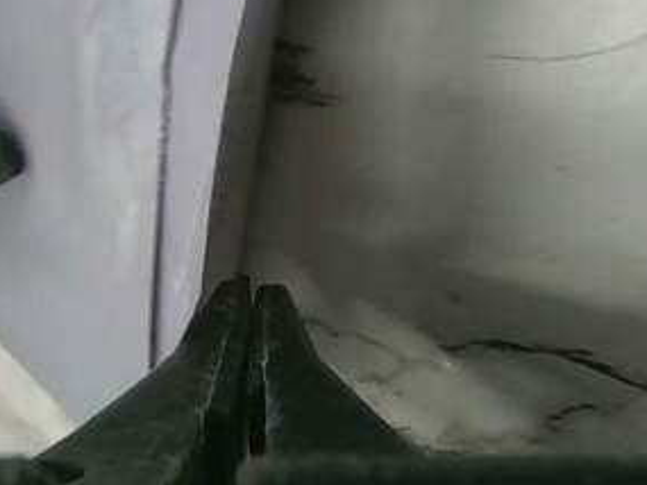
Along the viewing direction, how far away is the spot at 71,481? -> 0.071 meters
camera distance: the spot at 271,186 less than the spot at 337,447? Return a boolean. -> false
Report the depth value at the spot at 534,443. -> 0.142 meters
